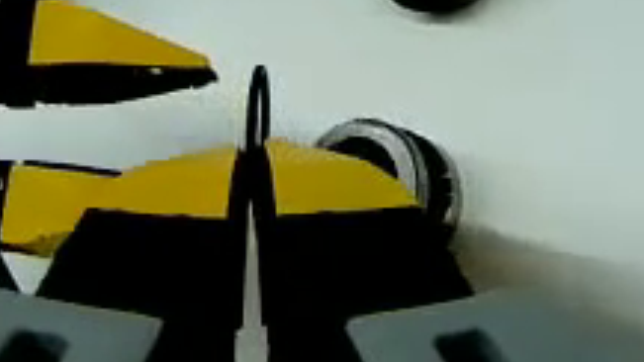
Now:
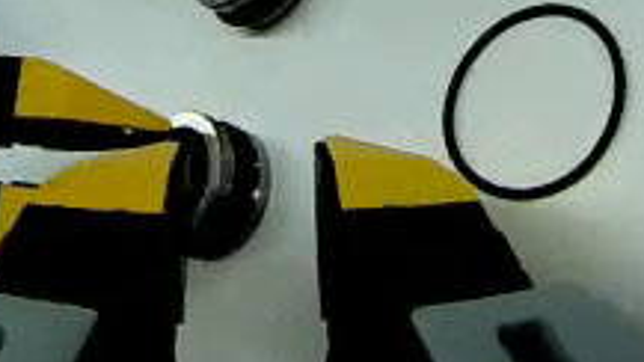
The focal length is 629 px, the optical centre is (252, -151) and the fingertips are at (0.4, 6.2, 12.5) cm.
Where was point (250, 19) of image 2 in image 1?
[436, 3]
